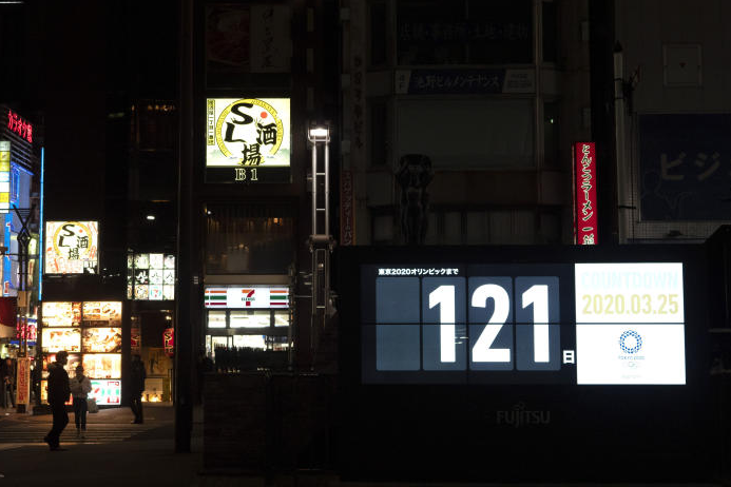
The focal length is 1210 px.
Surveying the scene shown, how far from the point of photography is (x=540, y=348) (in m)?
16.4

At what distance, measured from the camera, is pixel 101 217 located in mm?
52334

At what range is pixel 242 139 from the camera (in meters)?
46.9

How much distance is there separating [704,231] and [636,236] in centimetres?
193

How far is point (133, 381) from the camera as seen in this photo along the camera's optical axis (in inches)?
1352

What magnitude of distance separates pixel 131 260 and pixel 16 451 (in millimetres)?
28008

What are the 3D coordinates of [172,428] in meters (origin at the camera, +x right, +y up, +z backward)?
(-5.09, -4.88, -31.65)

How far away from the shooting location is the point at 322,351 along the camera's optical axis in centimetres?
2474

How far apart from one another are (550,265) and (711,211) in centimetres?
2065

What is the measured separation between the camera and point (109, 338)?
44102 millimetres

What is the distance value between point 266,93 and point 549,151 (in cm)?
1484

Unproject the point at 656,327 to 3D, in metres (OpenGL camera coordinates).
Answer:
(3.93, -1.13, -16.49)

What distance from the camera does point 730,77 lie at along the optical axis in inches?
1430

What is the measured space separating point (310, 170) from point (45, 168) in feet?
41.8

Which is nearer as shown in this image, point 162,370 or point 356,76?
point 356,76

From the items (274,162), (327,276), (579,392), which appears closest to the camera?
(579,392)

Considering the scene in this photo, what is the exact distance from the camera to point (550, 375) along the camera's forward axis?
53.7 ft

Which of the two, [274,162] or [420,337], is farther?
[274,162]

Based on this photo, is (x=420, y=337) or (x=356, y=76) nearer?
(x=420, y=337)

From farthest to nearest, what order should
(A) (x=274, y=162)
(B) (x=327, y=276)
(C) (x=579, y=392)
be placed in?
(A) (x=274, y=162), (B) (x=327, y=276), (C) (x=579, y=392)

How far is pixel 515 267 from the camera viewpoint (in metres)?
16.4

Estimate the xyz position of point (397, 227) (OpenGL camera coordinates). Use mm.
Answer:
(739, 383, -28369)

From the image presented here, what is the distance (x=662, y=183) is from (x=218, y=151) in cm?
1797
